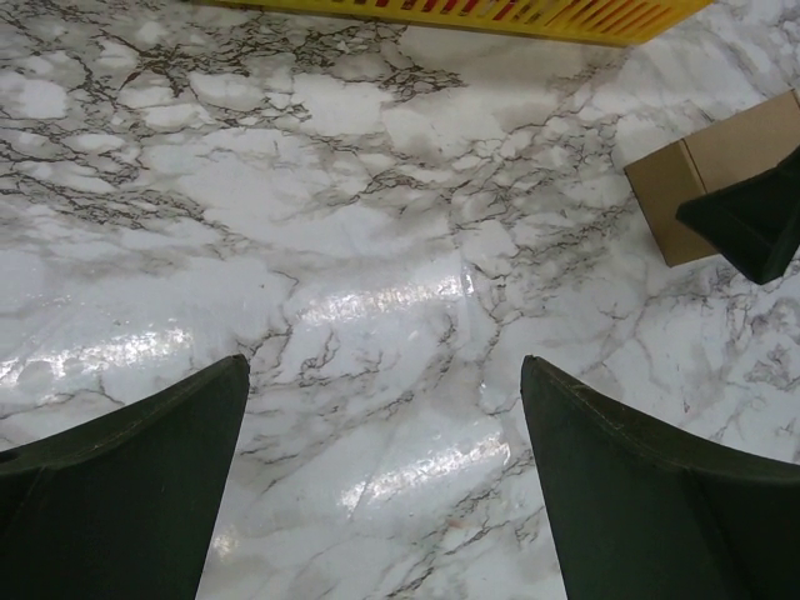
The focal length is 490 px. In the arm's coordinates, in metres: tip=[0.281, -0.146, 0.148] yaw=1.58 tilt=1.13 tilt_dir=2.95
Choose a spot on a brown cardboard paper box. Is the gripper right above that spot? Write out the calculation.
Brown cardboard paper box: at (745, 144)
Where the gripper would land: (296, 388)
Error right in the picture ~ 0.331 m
Error up in the picture ~ 0.192 m
Picture right, in the arm's axes = (cos(yaw), sin(yaw)) = (cos(1.58), sin(1.58)) = (-0.009, 1.000)
Picture up, in the arm's axes = (-sin(yaw), cos(yaw)) = (-1.000, -0.009)
Move = error right * picture right + error up * picture up = 0.331 * (-0.009, 1.000) + 0.192 * (-1.000, -0.009) = (-0.195, 0.329) m
Target = tip + move = (0.281, -0.146) + (-0.195, 0.329) = (0.086, 0.183) m
Distance to move = sqrt((-0.195)**2 + 0.329**2) = 0.382 m
Lined up (within 0.02 m)? 0.382 >= 0.02, so no
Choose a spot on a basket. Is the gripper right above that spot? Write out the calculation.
Basket: at (601, 21)
Where the gripper would land: (296, 388)
Error right in the picture ~ 0.212 m
Error up in the picture ~ 0.278 m
Picture right, in the arm's axes = (cos(yaw), sin(yaw)) = (cos(1.58), sin(1.58)) = (-0.009, 1.000)
Picture up, in the arm's axes = (-sin(yaw), cos(yaw)) = (-1.000, -0.009)
Move = error right * picture right + error up * picture up = 0.212 * (-0.009, 1.000) + 0.278 * (-1.000, -0.009) = (-0.280, 0.209) m
Target = tip + move = (0.281, -0.146) + (-0.280, 0.209) = (0.001, 0.063) m
Distance to move = sqrt((-0.280)**2 + 0.209**2) = 0.349 m
Lined up (within 0.02 m)? 0.349 >= 0.02, so no
